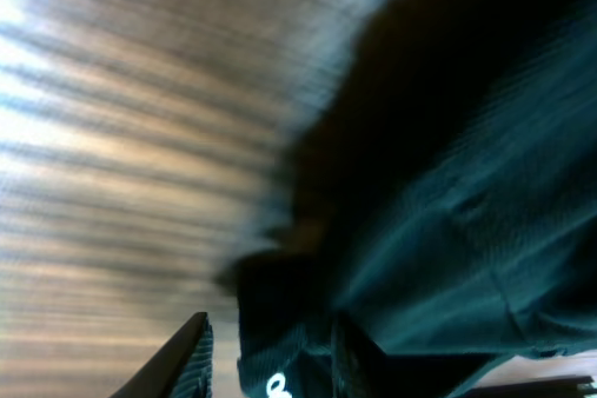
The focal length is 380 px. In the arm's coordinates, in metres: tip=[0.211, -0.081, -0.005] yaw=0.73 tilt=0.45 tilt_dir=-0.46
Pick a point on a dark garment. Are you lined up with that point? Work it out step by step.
Dark garment: at (516, 251)
Where the gripper would land: (271, 330)
Gap right in the image: about 0.049 m
Gap up in the image: about 0.030 m
Image right, in the arm's axes = (cos(yaw), sin(yaw)) = (cos(0.73), sin(0.73)) = (0.745, 0.667)
Image up, in the arm's axes = (-sin(yaw), cos(yaw)) = (-0.667, 0.745)
Move = gap right * image right + gap up * image up = 0.049 * (0.745, 0.667) + 0.030 * (-0.667, 0.745) = (0.016, 0.055) m
Target = tip + move = (0.211, -0.081) + (0.016, 0.055) = (0.227, -0.026) m
Distance to move = sqrt(0.016^2 + 0.055^2) = 0.057 m
Lined up (within 0.02 m)? 0.057 >= 0.02, so no
